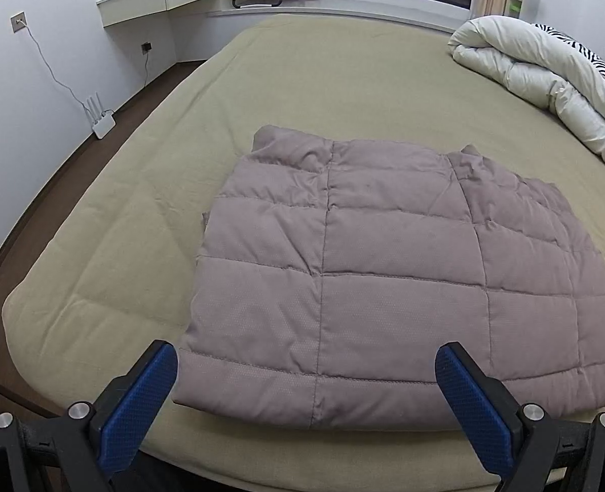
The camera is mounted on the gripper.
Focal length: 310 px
Query: What's the distance to the surface at <392, 403> from the camera position in centimetres?
Result: 15.8
Query: How far from the camera would you say the surface at <486, 433> is in centimetres?
Result: 6.6
Query: How far away does the surface at <63, 107> sit from the point where this was shot in centimetres?
Result: 121.9
Query: Distance between the surface at <232, 58> and the surface at <392, 403> please
Answer in centimetres.
Result: 74.7
Query: What's the z-distance of the surface at <232, 58> from the camera in centimetres?
Result: 62.8
Query: Tell me if the surface at <233, 8> is farther away than the surface at <182, 104>.
Result: yes
Query: How far apart are the surface at <486, 433> and the surface at <233, 8> in real space, point to point in centimetres?
Result: 245.4
